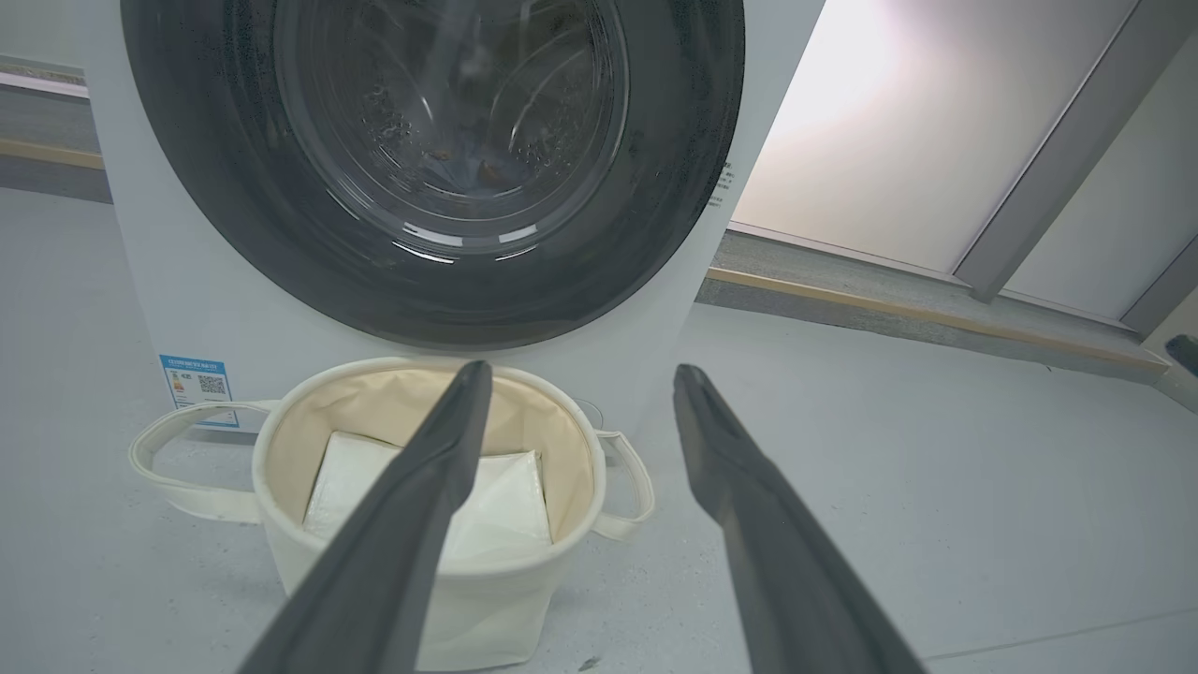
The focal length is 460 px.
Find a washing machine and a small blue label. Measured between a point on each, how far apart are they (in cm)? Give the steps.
Washing machine: pixel (426, 176), depth ~ 48.0 cm
Small blue label: pixel (197, 377), depth ~ 53.0 cm
Offset in the image plane ~ 36.2 cm
Depth offset = 53.0 - 48.0 = 5.0 cm
Distance = sqrt(offset in the image plane**2 + depth offset**2) = sqrt(36.2**2 + 5.0**2) = 36.5 cm
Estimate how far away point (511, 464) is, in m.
0.576
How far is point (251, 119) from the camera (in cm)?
37.1
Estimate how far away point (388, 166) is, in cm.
46.1
